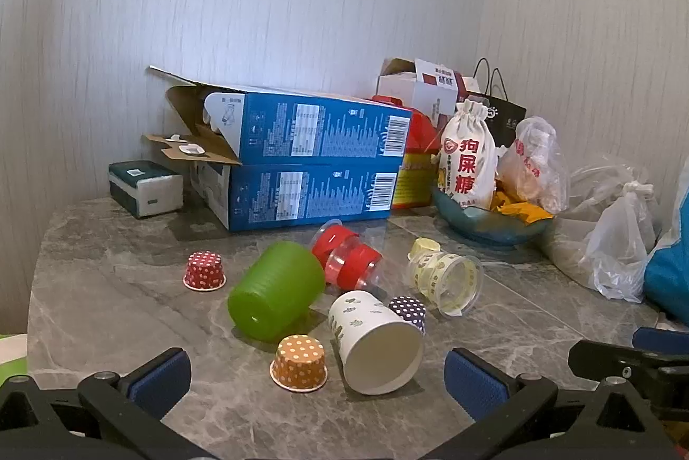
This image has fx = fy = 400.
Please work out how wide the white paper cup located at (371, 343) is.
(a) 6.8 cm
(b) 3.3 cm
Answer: (a) 6.8 cm
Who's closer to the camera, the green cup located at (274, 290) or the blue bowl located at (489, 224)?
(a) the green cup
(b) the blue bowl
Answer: (a) the green cup
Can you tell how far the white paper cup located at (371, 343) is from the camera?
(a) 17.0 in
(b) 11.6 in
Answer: (b) 11.6 in
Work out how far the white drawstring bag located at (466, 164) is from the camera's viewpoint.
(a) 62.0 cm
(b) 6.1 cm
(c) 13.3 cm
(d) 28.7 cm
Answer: (a) 62.0 cm
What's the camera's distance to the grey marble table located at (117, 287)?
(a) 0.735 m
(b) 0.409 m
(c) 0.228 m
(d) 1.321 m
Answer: (b) 0.409 m
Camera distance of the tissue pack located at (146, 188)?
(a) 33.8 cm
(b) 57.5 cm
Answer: (b) 57.5 cm
